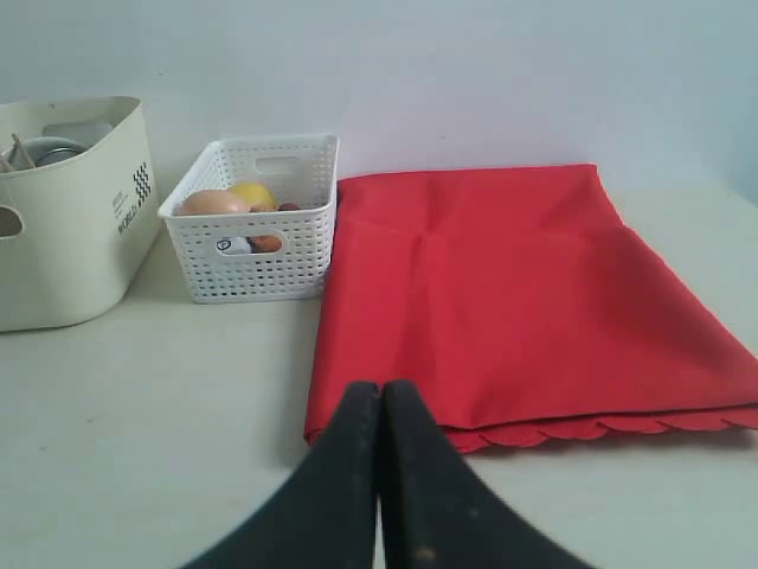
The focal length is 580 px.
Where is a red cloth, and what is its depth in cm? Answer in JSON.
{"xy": [511, 285], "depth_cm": 51.7}
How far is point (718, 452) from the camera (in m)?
0.358
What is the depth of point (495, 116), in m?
0.652
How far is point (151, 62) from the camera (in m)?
0.620
